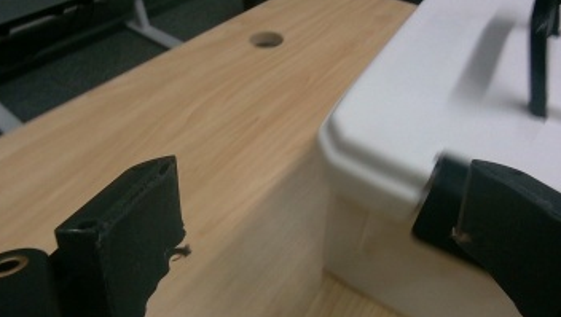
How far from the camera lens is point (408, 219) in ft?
0.495

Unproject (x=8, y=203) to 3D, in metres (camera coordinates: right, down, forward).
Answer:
(-0.240, 0.040, 0.306)

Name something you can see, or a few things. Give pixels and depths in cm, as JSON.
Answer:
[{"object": "latch", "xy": [439, 206], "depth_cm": 13.7}]

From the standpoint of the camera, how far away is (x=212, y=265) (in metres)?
0.263

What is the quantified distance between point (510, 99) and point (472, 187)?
12.1 centimetres

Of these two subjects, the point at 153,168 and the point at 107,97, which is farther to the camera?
the point at 107,97

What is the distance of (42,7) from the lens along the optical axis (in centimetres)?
155.6

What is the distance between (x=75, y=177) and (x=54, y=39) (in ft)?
6.039

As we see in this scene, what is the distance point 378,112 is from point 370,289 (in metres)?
0.127

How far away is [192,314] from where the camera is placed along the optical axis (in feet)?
0.782

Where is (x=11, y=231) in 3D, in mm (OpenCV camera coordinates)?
(-221, 61, 285)

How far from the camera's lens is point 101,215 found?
0.067 metres

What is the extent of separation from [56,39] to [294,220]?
6.518 ft

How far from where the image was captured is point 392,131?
16.2 cm

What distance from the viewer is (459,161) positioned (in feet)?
0.484

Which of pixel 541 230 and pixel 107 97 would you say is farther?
pixel 107 97

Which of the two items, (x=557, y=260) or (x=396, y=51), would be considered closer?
(x=557, y=260)

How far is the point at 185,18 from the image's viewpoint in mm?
1904
